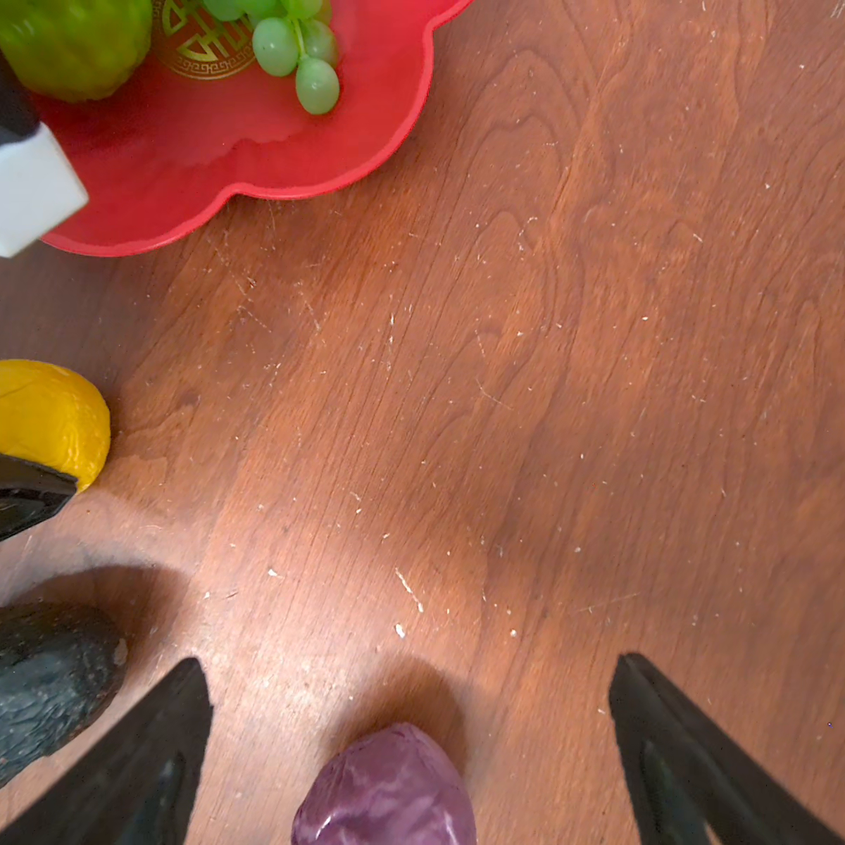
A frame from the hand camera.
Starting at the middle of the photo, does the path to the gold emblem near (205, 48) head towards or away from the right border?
away from
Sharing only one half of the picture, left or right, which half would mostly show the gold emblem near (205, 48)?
left
